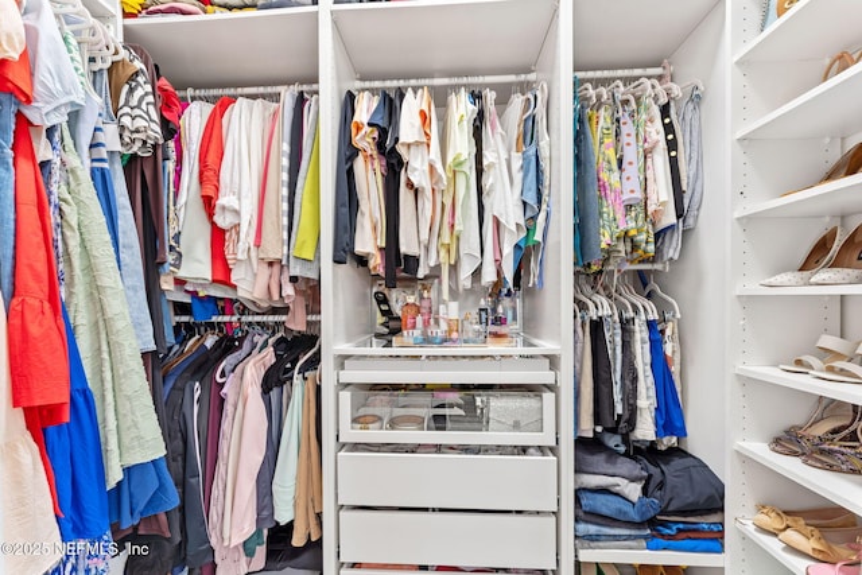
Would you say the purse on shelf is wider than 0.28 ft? Yep.
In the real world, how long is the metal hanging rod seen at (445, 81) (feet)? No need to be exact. 2
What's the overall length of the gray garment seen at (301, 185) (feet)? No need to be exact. 2
